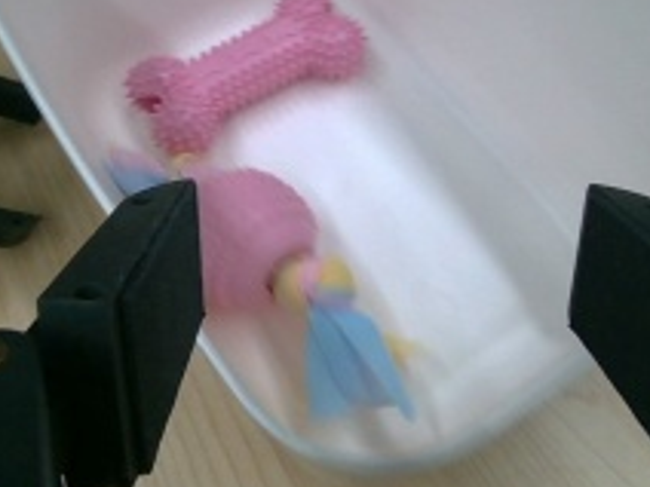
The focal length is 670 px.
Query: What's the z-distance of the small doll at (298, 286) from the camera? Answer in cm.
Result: 27.5
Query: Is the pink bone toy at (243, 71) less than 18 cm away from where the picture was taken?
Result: no
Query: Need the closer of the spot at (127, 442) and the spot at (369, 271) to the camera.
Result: spot at (127, 442)
